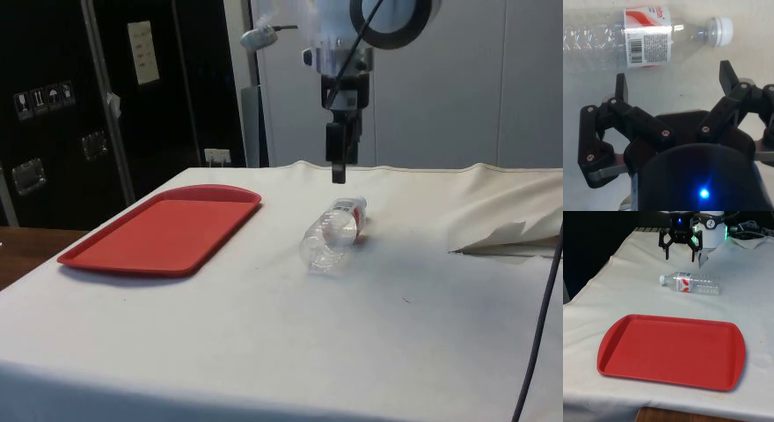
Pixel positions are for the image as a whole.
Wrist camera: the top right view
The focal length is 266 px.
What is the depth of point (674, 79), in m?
0.385
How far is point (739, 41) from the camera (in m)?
0.355
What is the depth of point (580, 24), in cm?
32.9
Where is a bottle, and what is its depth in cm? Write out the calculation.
Position in the image: (626, 41)
Endpoints: (627, 9), (630, 67)
Apparent span = √((630 − 627)² + (67 − 9)²) = 58 px
Physical span ≈ 6.2 cm
Depth = focal length × physical span ÷ apparent span = 266 × 6.2 ÷ 58 = 28.4 cm
